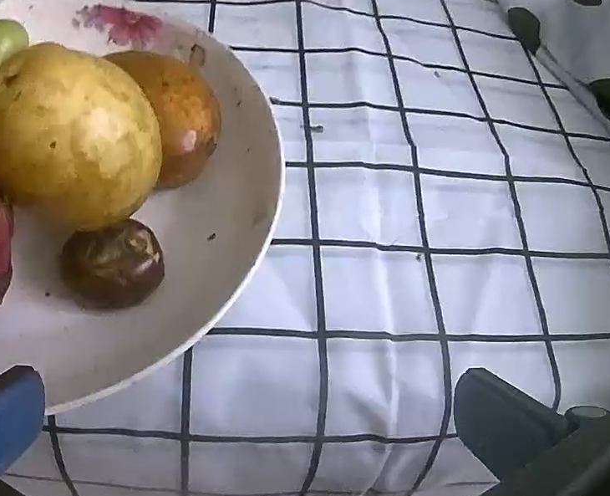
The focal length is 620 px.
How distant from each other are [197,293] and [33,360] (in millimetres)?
59

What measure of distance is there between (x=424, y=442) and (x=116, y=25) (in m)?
0.22

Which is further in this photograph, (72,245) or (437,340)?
(437,340)

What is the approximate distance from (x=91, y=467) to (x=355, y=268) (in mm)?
123

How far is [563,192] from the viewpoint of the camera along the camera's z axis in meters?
0.28

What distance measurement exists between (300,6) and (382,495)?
252mm

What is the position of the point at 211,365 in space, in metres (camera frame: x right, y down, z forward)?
(-0.031, 0.040, 0.210)

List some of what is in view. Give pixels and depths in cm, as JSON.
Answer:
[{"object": "white flowered plate", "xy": [234, 174], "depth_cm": 23.5}, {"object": "dark passion fruit", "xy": [114, 263], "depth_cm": 19.8}, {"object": "yellow pear", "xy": [71, 133], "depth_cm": 16.3}, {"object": "brown pear", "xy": [184, 115], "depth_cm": 21.8}]

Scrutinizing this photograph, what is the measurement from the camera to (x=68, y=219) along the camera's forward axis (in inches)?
7.09

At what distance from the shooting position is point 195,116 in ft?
0.72

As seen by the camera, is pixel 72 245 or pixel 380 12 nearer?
pixel 72 245

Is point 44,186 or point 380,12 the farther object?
point 380,12

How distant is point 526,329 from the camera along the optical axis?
0.24m

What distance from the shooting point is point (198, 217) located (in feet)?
0.76

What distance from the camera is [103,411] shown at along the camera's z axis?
196mm

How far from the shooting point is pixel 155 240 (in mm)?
211

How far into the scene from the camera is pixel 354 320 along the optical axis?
22.8 cm

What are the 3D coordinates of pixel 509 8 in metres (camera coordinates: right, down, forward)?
(0.130, -0.147, 0.357)
